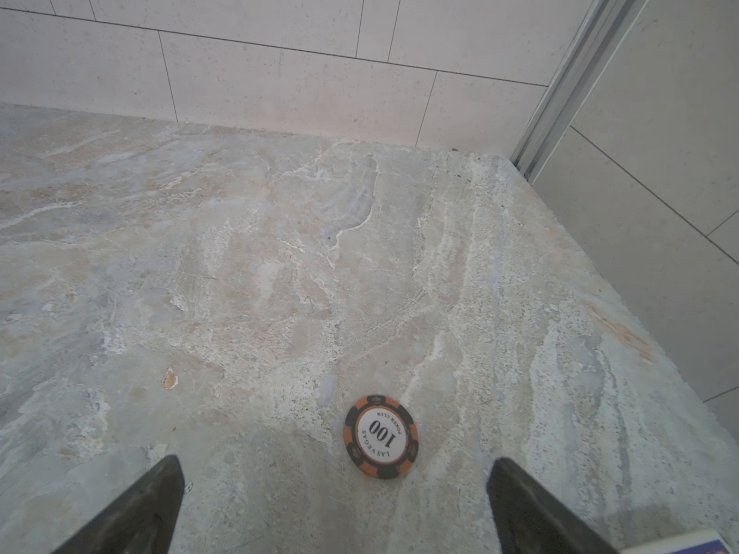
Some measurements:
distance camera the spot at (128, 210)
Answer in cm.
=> 24.4
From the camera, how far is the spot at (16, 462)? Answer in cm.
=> 12.2
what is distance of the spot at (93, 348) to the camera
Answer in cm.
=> 16.4
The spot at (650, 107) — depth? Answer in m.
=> 0.334
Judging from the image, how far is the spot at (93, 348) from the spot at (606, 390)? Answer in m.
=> 0.324
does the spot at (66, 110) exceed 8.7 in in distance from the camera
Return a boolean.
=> True
